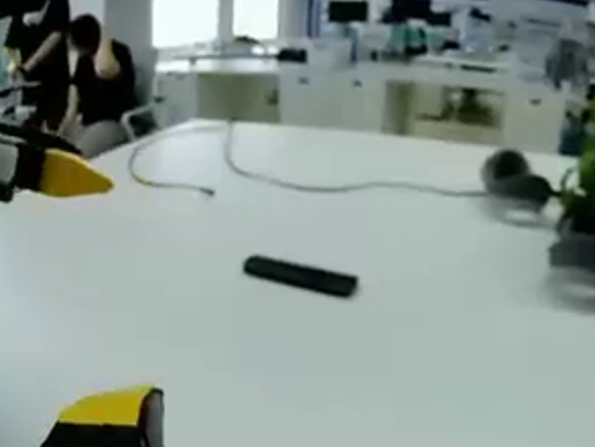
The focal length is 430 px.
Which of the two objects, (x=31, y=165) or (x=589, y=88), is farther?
(x=589, y=88)

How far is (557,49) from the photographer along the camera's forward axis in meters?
2.560

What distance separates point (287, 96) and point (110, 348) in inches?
105.62

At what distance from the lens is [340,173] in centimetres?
89.6

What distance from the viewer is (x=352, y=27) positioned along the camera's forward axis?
4319 millimetres

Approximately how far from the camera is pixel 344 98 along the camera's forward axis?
270.7cm

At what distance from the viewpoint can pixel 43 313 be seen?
0.467 m

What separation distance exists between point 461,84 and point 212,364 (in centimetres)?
255.7

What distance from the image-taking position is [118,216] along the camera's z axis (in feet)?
2.380

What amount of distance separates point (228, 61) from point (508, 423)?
3579 mm

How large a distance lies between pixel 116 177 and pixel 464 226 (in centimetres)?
73.8

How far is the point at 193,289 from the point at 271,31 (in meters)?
5.135

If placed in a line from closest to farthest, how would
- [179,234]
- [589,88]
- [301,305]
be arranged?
1. [301,305]
2. [179,234]
3. [589,88]

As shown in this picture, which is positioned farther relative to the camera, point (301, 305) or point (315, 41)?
point (315, 41)

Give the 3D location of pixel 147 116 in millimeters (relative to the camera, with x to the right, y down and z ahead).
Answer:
(-862, -569, 2260)

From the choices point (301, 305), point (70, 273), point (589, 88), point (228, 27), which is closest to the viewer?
point (301, 305)

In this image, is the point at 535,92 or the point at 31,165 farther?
the point at 535,92

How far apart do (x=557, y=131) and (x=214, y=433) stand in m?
2.590

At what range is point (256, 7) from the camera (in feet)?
16.063

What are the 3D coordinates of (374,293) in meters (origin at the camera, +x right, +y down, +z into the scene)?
(0.090, 0.084, 0.501)

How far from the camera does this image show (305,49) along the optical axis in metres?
3.020

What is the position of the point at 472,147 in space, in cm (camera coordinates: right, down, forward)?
(46.9, -20.5, 107.9)

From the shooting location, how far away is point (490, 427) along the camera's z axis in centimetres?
30.5
